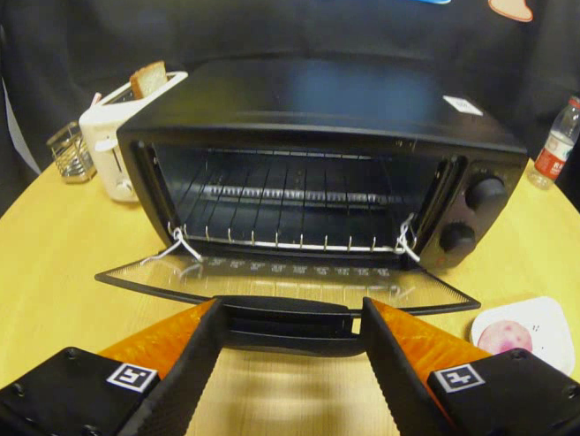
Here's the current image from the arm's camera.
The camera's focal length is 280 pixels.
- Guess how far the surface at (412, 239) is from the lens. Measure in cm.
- The depth is 26.6 cm.
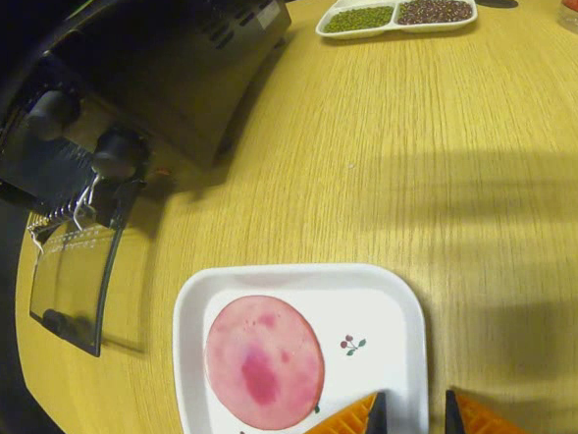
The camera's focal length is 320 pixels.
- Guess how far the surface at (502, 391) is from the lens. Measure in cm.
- The depth is 9.1 cm.
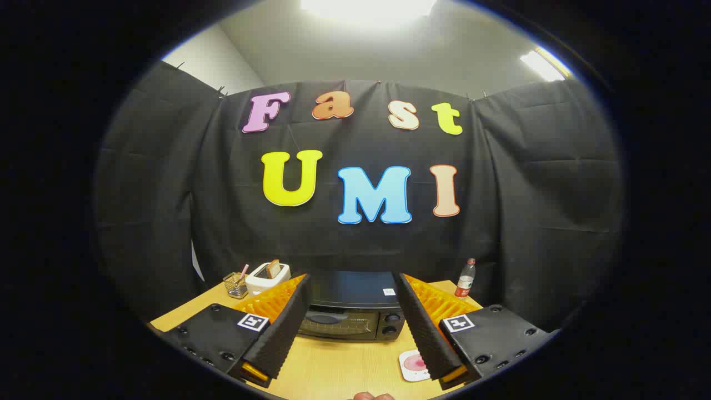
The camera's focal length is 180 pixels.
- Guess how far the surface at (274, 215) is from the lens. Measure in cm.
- The depth is 77.2 cm.
